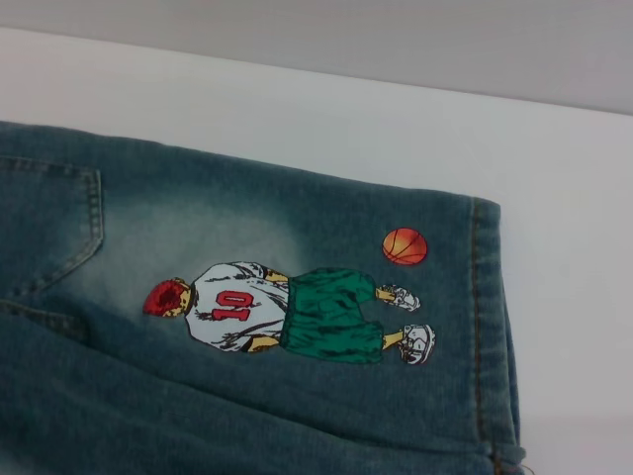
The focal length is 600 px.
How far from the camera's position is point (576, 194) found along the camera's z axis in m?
0.401

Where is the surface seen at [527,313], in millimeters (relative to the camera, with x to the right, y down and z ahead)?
(118, 43, 347)

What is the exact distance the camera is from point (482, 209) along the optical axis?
38.4 cm

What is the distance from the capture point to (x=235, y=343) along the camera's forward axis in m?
0.335

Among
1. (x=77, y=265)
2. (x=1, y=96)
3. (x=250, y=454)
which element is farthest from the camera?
(x=1, y=96)

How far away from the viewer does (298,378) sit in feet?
1.057

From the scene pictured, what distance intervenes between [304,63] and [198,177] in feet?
0.457

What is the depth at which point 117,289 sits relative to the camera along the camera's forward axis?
35.8cm

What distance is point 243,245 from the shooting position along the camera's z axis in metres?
0.377

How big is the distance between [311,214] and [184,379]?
0.447ft

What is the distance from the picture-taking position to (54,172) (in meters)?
0.412

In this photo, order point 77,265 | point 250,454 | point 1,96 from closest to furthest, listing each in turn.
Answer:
point 250,454 < point 77,265 < point 1,96

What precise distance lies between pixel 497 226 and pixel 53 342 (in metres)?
0.261

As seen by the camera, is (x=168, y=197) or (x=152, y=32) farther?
(x=152, y=32)

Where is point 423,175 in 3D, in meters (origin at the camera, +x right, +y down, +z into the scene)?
(0.069, -0.044, 0.414)

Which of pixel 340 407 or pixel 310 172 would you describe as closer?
pixel 340 407

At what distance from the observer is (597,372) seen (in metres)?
0.325

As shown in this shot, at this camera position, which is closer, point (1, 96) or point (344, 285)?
point (344, 285)

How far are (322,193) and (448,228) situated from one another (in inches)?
3.38

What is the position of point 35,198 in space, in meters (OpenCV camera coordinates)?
(-0.190, -0.027, 0.399)

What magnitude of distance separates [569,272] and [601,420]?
0.091 m

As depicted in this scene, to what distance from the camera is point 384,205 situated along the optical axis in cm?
39.3

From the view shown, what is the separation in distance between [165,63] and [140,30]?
0.033 meters
